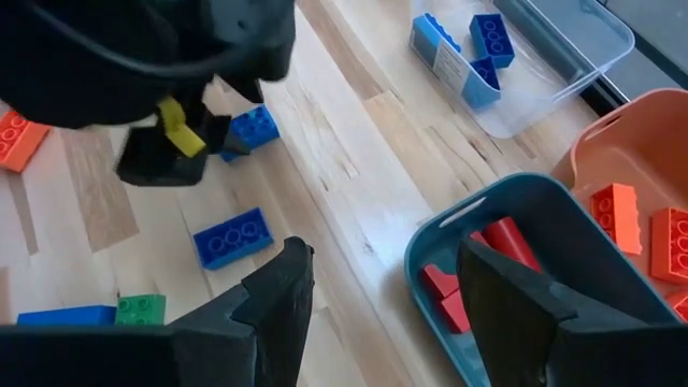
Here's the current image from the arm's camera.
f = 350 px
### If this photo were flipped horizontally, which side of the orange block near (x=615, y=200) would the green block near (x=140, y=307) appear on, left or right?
right

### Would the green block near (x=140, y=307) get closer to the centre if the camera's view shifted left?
yes

